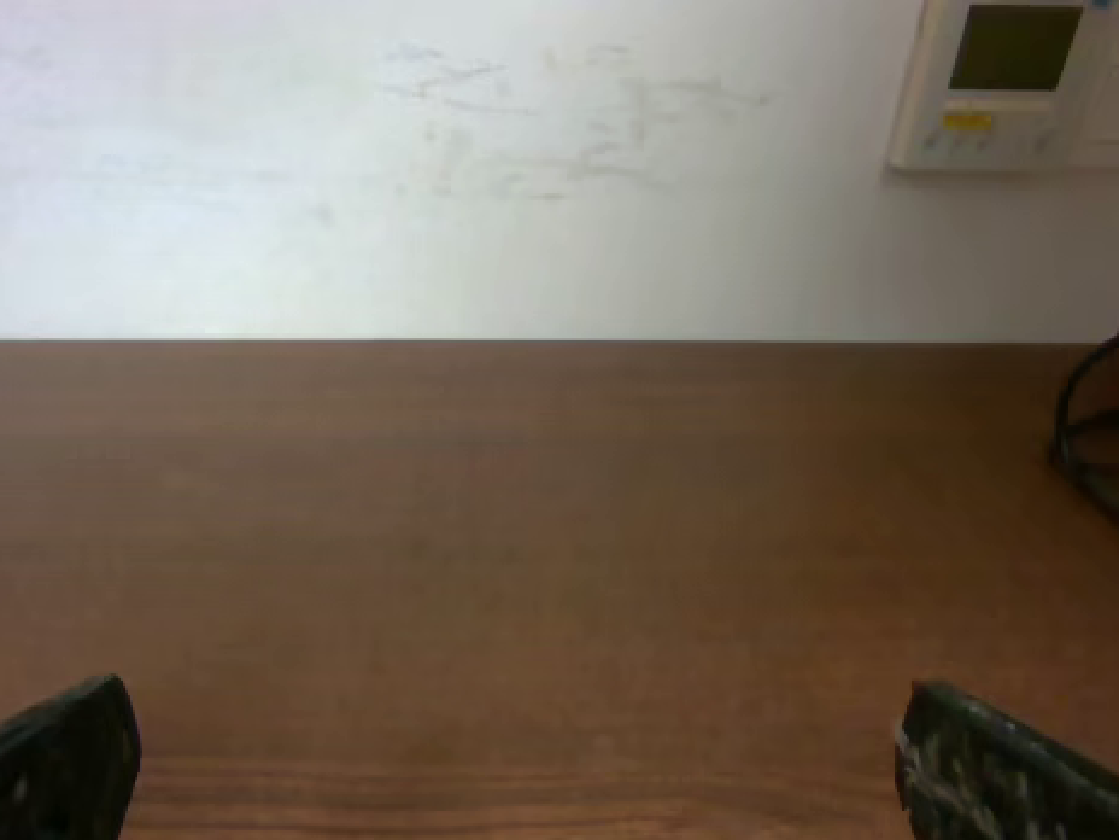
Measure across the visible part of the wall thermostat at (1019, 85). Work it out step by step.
Actual size ≈ 14.1 cm
Endpoints: (905, 85), (1093, 85)
Size in the image = 1093 − 905 = 188 px
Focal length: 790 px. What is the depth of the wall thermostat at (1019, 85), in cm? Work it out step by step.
Distance = focal length × actual size ÷ size in the image = 790 × 14.1 ÷ 188 = 59.2 cm
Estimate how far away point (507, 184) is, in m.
0.579
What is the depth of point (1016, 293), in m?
0.650
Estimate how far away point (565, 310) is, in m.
0.633
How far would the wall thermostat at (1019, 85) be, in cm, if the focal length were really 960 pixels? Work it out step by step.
Distance = focal length × actual size ÷ size in the image = 960 × 14.1 ÷ 188 = 72.0 cm
